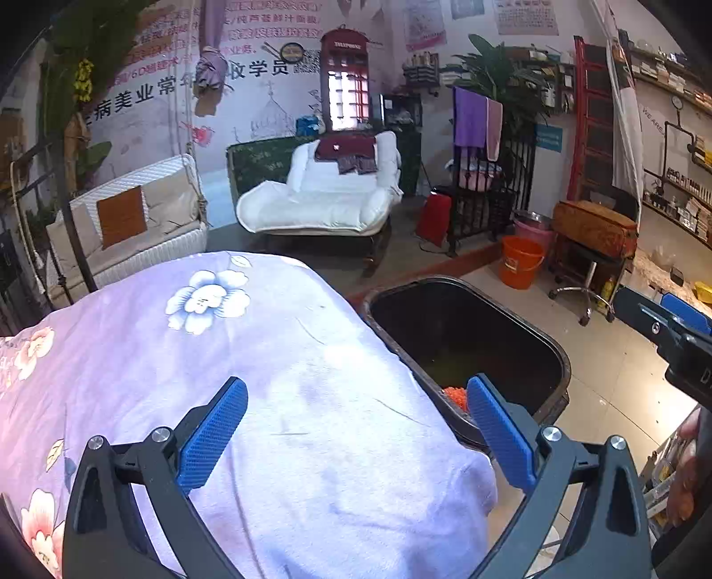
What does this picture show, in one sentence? It shows a cluttered room seen from a gripper with blue pads, with a flowered lilac cloth and a black tub in front and seating, plants and shelves behind.
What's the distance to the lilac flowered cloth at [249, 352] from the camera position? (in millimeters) 274 millimeters
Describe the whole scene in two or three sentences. A gripper with two blue-padded jaws is held over a surface covered by a lilac cloth with large flowers, next to a big black open tub. Behind it are a white cushioned lounge seat, a wicker sofa with cushions, an orange bucket and some leafy plants. The wall at the back is covered with Chinese writing, and shelves full of small items line the right side.
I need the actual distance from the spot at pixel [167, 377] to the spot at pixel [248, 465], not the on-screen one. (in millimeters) 167 millimeters
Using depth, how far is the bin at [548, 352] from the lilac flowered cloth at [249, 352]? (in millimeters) 386 millimeters
